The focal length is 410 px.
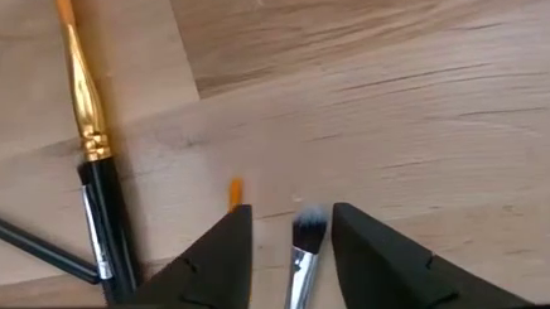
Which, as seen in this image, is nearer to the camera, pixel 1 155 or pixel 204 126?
pixel 204 126

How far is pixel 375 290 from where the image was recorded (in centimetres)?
7.8

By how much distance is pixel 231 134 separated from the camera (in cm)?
11.4

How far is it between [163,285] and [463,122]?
0.077 m

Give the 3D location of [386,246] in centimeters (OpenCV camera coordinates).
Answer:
(2.1, 1.8, 7.9)

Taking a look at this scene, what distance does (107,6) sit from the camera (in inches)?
4.47

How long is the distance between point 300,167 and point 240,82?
0.092 feet

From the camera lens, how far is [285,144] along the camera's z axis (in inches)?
4.37

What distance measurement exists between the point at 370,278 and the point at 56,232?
0.110m

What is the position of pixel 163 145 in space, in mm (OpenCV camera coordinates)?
(-33, -3, 120)

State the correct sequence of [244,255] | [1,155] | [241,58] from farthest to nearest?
[1,155], [241,58], [244,255]

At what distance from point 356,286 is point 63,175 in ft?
0.325

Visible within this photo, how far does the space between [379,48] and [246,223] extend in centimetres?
5.3

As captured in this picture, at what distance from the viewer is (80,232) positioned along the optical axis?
0.444ft

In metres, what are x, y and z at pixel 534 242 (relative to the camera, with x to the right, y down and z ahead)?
(0.063, 0.022, 0.102)

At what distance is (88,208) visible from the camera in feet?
0.411

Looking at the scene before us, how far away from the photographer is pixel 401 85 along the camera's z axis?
0.101 meters

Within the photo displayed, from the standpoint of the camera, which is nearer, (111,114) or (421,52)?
(421,52)

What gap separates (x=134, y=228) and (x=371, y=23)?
93 millimetres

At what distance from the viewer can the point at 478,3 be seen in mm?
93

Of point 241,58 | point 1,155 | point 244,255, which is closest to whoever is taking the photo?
point 244,255

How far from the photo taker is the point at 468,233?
0.105 m
